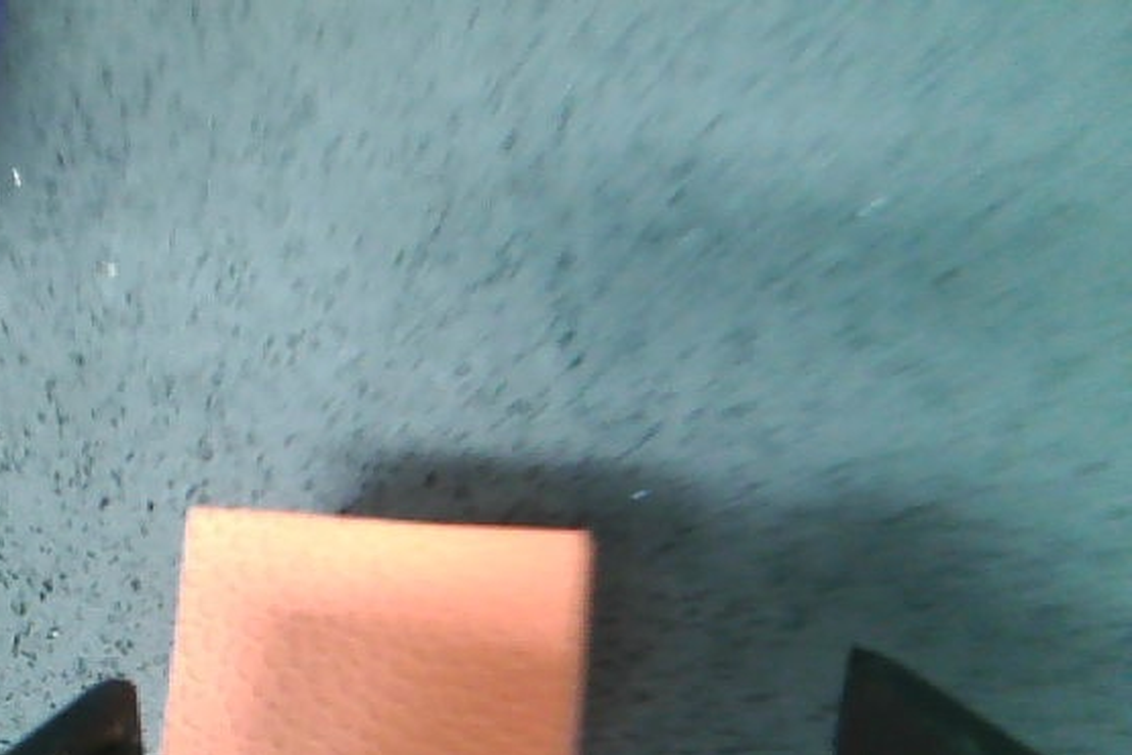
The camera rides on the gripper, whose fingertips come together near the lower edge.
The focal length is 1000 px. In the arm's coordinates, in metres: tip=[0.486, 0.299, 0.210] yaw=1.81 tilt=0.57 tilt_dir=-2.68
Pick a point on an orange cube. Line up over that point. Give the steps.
Orange cube: pixel (368, 723)
Where the gripper would land: (523, 728)
Error right in the picture ~ -0.022 m
Error up in the picture ~ 0.001 m
Picture right, in the arm's axes = (cos(yaw), sin(yaw)) = (cos(1.81), sin(1.81)) = (-0.237, 0.972)
Picture up, in the arm's axes = (-sin(yaw), cos(yaw)) = (-0.972, -0.237)
Move = error right * picture right + error up * picture up = -0.022 * (-0.237, 0.972) + 0.001 * (-0.972, -0.237) = (0.004, -0.022) m
Target = tip + move = (0.486, 0.299) + (0.004, -0.022) = (0.490, 0.277) m
Length of the move = sqrt(0.004**2 + (-0.022)**2) = 0.022 m
Lined up already (within 0.02 m)? 0.022 >= 0.02, so no
